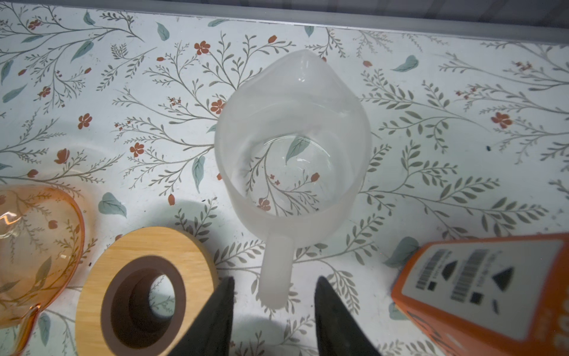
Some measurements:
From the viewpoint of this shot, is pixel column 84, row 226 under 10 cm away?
no

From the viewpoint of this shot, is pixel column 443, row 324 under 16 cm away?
yes

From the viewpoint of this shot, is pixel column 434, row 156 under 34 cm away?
yes

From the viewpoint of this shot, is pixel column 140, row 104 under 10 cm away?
no

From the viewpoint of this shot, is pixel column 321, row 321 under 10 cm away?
yes

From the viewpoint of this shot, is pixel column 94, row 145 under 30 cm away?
yes

